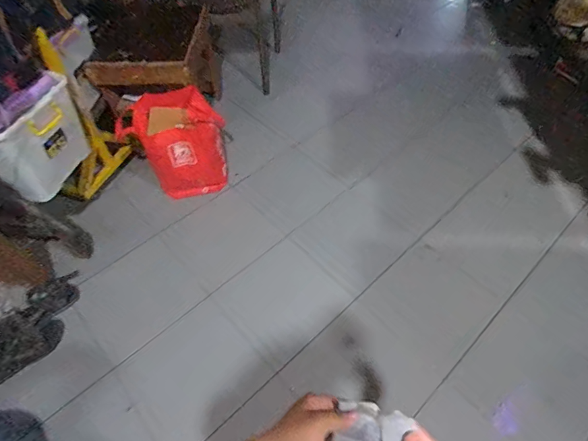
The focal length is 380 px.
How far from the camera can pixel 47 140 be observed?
142.0 centimetres

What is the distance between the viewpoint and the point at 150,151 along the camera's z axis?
1799 mm

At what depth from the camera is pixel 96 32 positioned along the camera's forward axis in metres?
1.729

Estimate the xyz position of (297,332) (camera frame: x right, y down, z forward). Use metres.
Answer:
(0.019, 0.524, 1.763)

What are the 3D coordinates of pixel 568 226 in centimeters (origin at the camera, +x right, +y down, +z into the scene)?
(124.3, 2.9, 164.6)

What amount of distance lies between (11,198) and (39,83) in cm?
43.6

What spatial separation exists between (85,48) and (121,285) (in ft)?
3.586

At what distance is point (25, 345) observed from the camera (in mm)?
1418

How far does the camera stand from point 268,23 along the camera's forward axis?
2255mm

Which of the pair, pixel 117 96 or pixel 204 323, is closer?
pixel 204 323

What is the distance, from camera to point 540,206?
174.4 cm

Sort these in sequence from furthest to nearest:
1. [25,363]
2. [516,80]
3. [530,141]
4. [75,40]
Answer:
[516,80], [530,141], [75,40], [25,363]

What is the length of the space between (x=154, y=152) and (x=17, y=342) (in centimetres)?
90.5

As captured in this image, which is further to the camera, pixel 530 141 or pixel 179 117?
pixel 530 141

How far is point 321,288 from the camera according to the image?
1826 mm

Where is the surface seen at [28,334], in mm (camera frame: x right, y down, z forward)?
(-983, 422, 1440)

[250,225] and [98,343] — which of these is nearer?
[98,343]

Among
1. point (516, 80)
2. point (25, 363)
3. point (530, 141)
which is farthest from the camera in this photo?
point (516, 80)

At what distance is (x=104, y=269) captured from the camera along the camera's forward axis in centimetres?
162.8

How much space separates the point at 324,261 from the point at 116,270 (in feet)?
3.050

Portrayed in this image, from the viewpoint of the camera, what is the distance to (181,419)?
141.9 cm

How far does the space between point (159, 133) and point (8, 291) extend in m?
0.852

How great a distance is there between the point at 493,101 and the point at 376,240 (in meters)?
1.155
